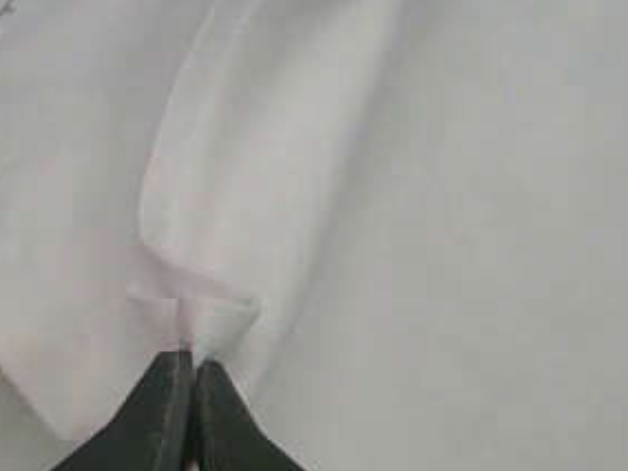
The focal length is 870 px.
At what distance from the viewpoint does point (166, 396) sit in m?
0.12

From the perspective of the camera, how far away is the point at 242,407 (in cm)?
11.5

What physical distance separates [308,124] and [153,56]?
57 mm

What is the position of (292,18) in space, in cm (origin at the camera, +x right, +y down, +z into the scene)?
(-0.6, -5.4, 22.1)

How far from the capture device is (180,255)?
0.632ft

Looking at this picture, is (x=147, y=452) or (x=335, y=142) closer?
(x=147, y=452)

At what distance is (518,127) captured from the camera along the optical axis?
0.27m

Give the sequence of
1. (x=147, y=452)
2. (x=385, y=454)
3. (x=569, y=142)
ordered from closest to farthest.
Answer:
(x=147, y=452) < (x=385, y=454) < (x=569, y=142)

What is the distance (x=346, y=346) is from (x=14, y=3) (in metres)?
0.14

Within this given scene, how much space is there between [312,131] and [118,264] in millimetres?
59

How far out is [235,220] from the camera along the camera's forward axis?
20.7cm

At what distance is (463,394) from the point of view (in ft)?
0.85

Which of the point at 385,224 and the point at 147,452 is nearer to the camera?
the point at 147,452

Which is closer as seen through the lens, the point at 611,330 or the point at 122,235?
the point at 122,235

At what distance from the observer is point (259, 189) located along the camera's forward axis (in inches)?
8.35

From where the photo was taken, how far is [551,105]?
0.901ft

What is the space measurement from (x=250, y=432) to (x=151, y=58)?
0.543 feet

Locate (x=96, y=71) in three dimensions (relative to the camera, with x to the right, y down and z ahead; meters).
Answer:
(-0.062, -0.047, 0.244)

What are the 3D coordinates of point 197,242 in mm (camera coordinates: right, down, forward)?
(-27, 2, 199)

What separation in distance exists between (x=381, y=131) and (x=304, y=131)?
0.158 feet

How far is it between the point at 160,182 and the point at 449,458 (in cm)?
12.2

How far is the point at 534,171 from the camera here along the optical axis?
27.1cm

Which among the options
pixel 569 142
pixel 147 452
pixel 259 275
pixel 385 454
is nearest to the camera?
pixel 147 452
